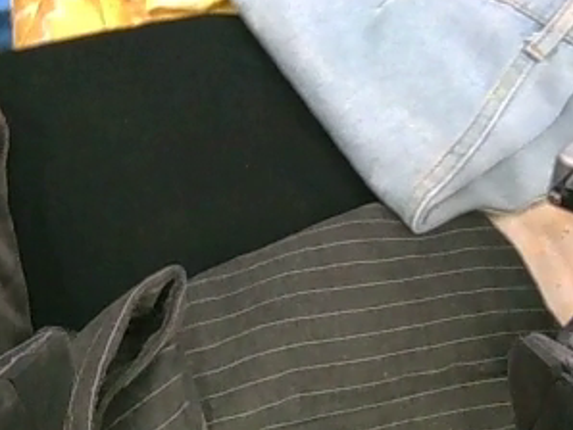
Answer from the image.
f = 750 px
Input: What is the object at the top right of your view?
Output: It is a light blue denim garment, with a belt loop and stitched seams.
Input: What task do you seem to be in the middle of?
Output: Handling or sorting clothes
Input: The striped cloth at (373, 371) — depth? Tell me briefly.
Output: Roughly 344 mm from the viewpoint.
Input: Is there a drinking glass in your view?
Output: No, there isn't
